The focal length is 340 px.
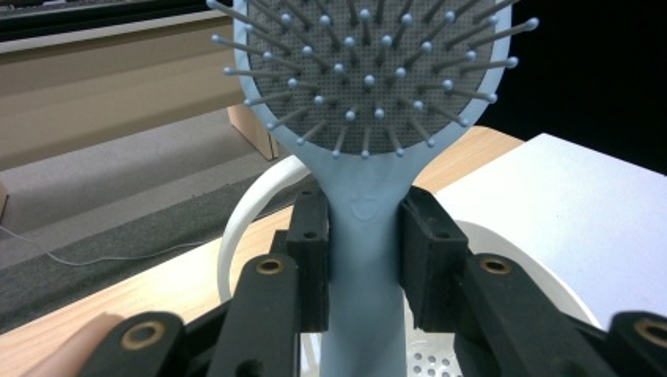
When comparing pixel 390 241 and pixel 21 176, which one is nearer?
pixel 390 241

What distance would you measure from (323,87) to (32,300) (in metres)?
1.540

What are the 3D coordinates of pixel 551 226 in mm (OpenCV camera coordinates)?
(199, 35, 311)

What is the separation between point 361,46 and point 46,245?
176.7cm

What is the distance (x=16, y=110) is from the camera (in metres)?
1.131

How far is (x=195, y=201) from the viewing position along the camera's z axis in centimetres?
155.6

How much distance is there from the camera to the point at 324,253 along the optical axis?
0.077m

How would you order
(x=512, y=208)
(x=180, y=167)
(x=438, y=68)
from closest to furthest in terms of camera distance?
(x=438, y=68)
(x=512, y=208)
(x=180, y=167)

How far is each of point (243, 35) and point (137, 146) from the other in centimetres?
227.5

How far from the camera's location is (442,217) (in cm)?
8.5

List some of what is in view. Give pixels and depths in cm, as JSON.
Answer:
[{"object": "hairbrush", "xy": [367, 95], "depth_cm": 8.3}]

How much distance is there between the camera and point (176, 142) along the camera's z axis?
2.055 metres

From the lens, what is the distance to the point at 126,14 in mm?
765

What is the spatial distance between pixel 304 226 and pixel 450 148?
1.378ft

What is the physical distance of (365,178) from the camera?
0.089m

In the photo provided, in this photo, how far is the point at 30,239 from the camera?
1415mm

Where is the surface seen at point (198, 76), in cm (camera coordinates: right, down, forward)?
(-55.7, -46.6, 140.5)

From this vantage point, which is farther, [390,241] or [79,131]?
[79,131]
